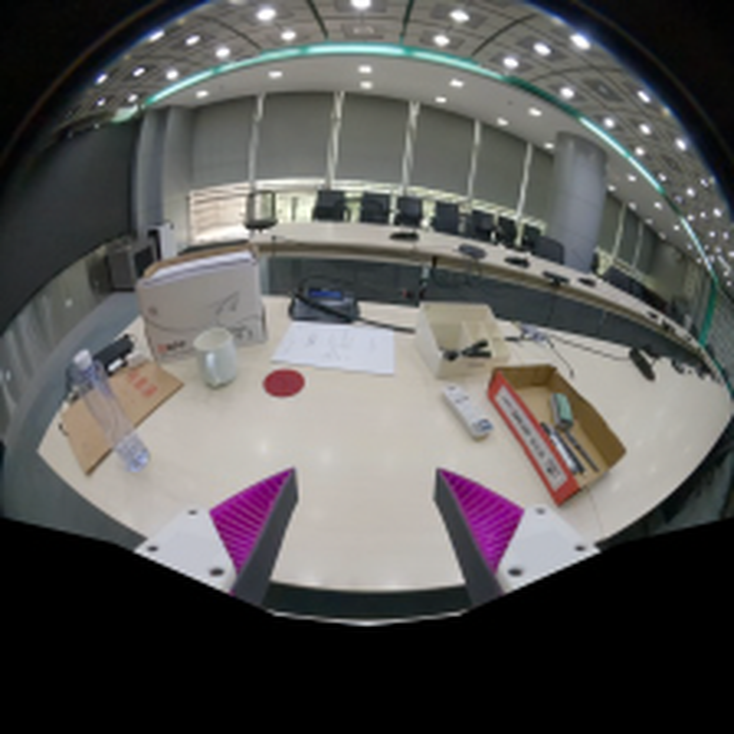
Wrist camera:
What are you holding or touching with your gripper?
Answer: Nothing
Quick one: depth of the spot at (355, 483) (m)? Roughly is fine.
Answer: 0.43
Pick the farther one: the white sheet near (339, 345) or the pale table near (362, 444).
Answer: white sheet
Can you estimate how far the white box near (198, 303) is from the spot at (316, 483) (m)? Roughly is fine.
Answer: 0.47
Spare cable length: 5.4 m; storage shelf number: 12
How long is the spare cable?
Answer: The spare cable is 5.4 m long.
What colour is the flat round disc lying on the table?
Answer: Dark red
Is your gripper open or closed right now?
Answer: My gripper is open.
